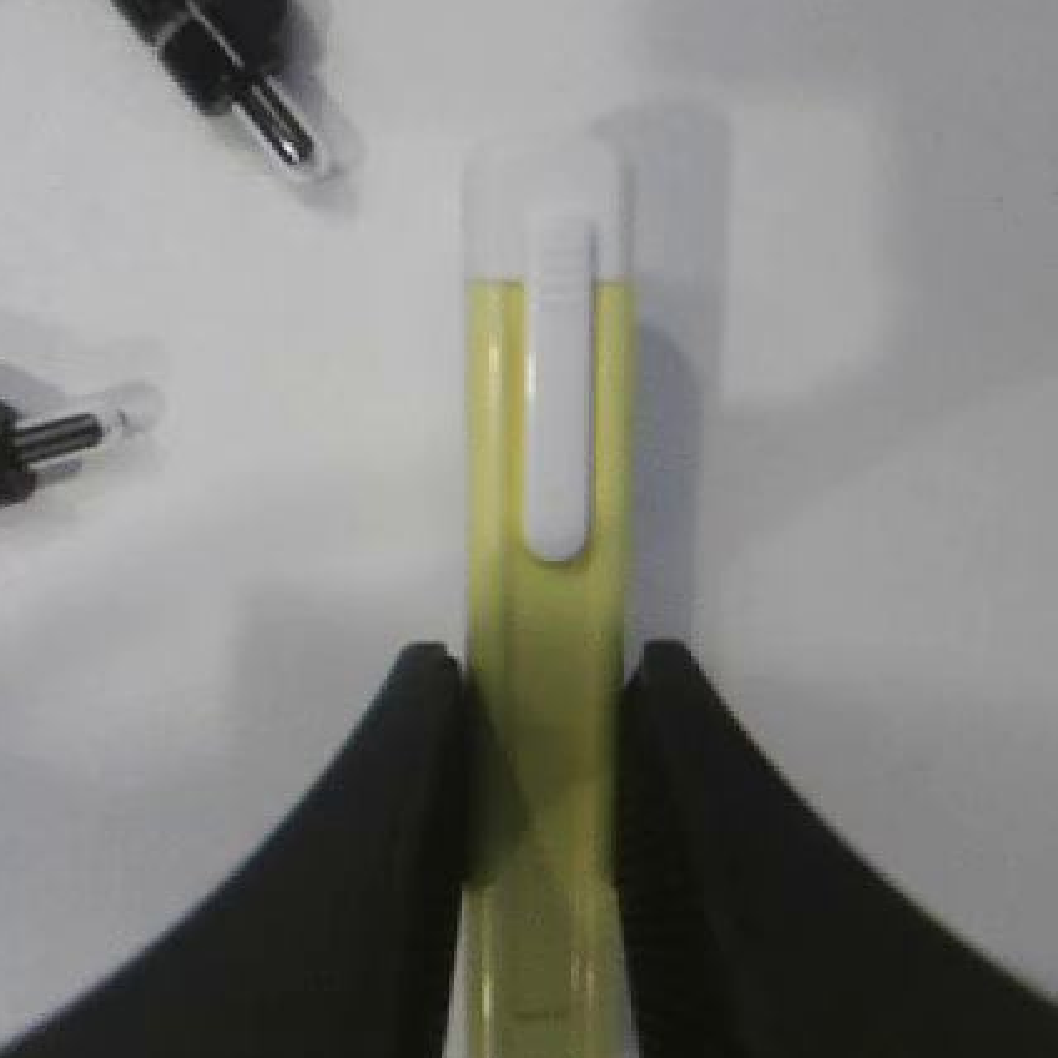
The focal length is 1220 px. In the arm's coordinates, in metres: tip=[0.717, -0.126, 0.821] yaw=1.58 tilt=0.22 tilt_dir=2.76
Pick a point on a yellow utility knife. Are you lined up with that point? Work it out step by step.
Yellow utility knife: pixel (545, 699)
Going straight down, the gripper lands at: (537, 682)
Error right in the picture ≈ -0.001 m
Error up in the picture ≈ 0.003 m
Picture right, in the arm's axes = (cos(yaw), sin(yaw)) = (cos(1.58), sin(1.58)) = (-0.009, 1.000)
Picture up, in the arm's axes = (-sin(yaw), cos(yaw)) = (-1.000, -0.009)
Move = error right × picture right + error up × picture up = -0.001 × (-0.009, 1.000) + 0.003 × (-1.000, -0.009) = (-0.003, -0.001) m
Goal = tip + move = (0.717, -0.126) + (-0.003, -0.001) = (0.714, -0.127) m
Length of the move = √((-0.003)² + (-0.001)²) = 0.003 m
Lined up (within 0.02 m)? 0.003 < 0.02, so yes
